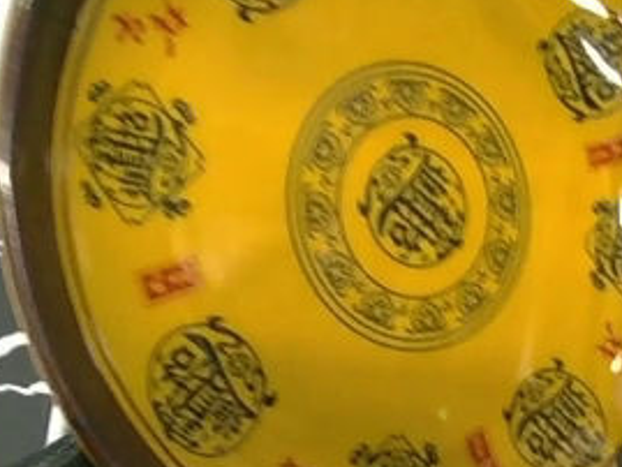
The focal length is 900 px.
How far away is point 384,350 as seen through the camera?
16.8cm

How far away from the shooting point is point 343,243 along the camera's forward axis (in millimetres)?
167

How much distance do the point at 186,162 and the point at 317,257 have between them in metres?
0.029

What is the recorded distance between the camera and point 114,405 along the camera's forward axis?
0.136m

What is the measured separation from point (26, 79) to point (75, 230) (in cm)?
2.2

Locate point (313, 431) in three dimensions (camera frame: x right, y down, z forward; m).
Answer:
(0.000, 0.035, 0.159)

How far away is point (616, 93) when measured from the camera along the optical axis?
0.195 m

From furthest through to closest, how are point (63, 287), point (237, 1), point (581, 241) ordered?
point (581, 241), point (237, 1), point (63, 287)

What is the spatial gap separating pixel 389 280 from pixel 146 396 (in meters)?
0.052

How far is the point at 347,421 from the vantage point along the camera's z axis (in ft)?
0.533

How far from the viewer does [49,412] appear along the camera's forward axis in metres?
0.256

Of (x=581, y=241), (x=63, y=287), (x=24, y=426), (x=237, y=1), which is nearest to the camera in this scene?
(x=63, y=287)

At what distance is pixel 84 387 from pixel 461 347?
0.076 metres

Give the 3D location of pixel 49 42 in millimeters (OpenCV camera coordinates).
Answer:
(-37, -27, 136)

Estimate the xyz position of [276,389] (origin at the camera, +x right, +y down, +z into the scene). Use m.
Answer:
(-0.006, 0.027, 0.157)

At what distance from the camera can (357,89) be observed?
171 mm

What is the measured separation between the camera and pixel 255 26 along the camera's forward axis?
16.2 centimetres

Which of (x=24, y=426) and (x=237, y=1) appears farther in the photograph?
(x=24, y=426)

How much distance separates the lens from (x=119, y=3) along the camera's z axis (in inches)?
5.79

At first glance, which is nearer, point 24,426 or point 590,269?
point 590,269

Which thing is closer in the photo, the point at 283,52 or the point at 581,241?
the point at 283,52

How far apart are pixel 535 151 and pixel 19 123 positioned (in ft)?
0.342
